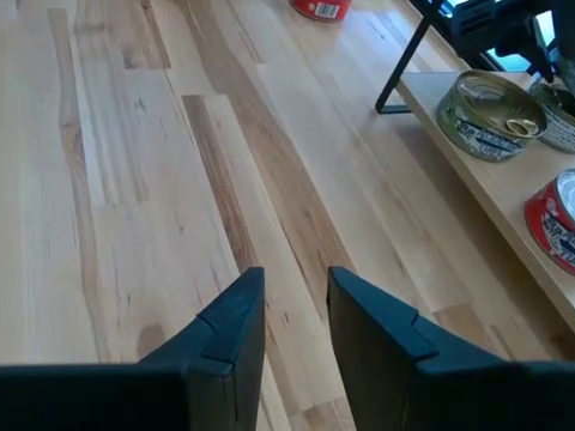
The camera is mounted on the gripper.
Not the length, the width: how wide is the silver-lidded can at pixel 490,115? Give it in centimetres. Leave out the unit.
7.7

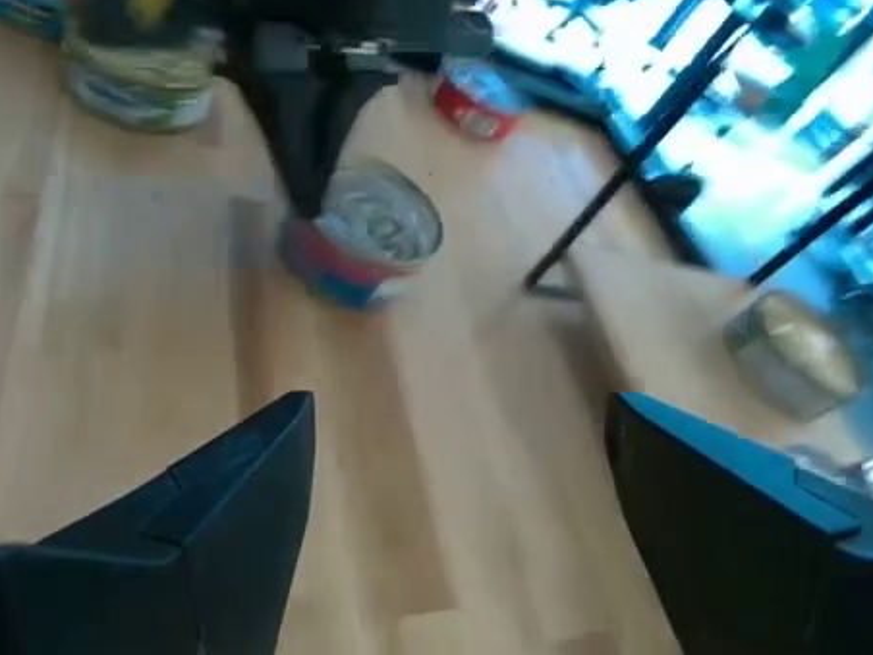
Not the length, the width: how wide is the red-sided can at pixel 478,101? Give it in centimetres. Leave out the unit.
7.7

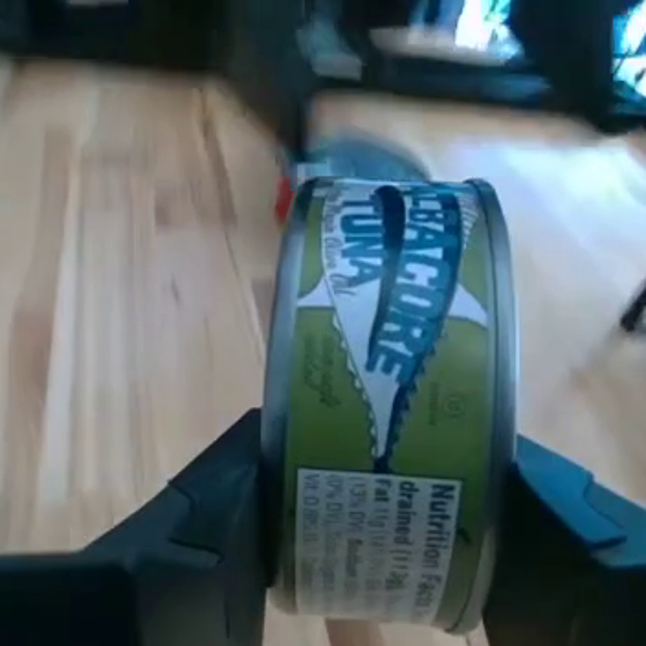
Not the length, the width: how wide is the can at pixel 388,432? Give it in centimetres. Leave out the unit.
3.4

